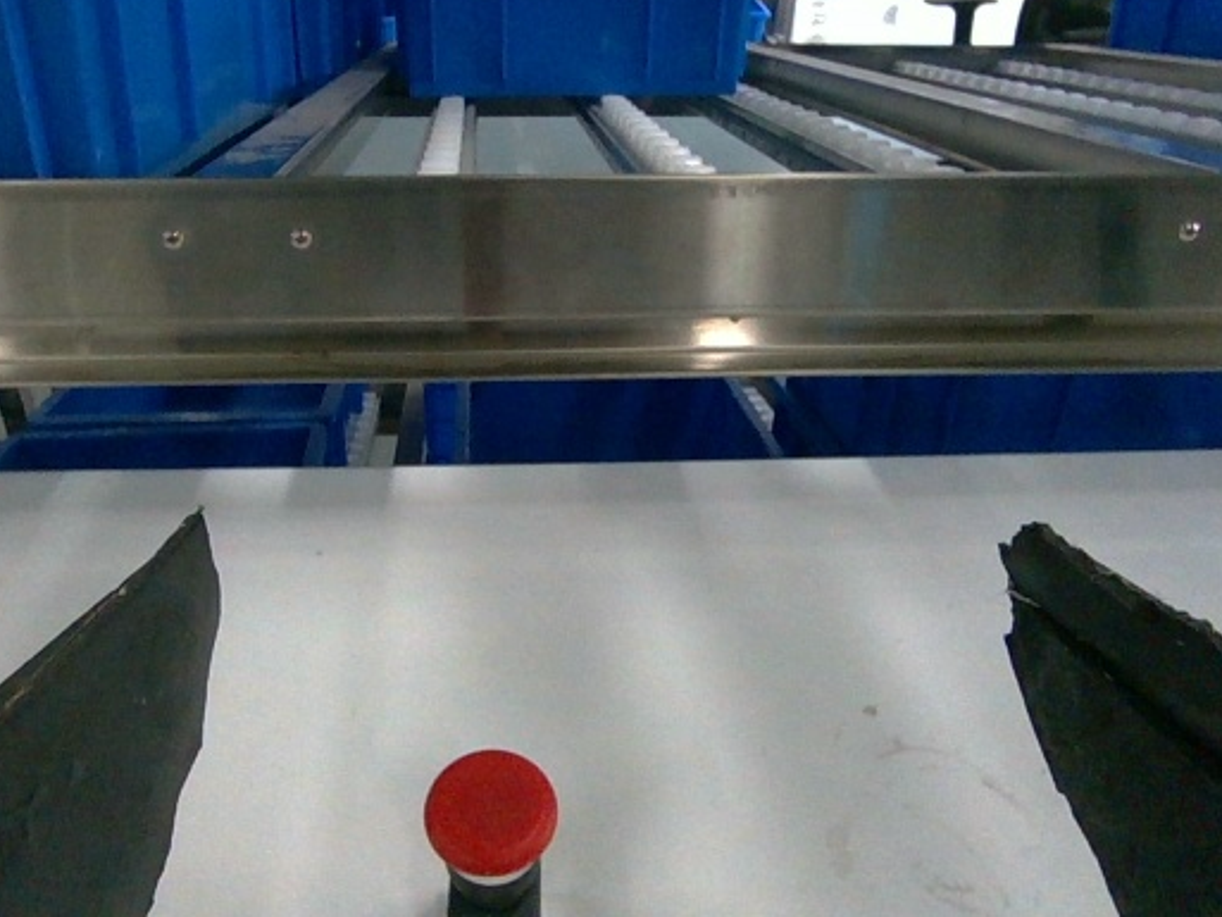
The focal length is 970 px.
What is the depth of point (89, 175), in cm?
42.0
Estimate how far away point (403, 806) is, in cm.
34.5
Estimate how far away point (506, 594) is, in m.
0.44
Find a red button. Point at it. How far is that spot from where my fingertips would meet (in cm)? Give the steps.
Where the fingertips would meet: pixel (604, 582), depth ≈ 10.0 cm
Red button: pixel (494, 813), depth ≈ 27.0 cm
Forward = object depth - fingertip depth = 27.0 - 10.0 = 17.0 cm
Right of the fingertips ≈ -1.6 cm
Down from the fingertips ≈ 10.4 cm
Total distance = √(forward² + right² + down²) = √(17.0² + (-1.6)² + 10.4²) = 20.0 cm
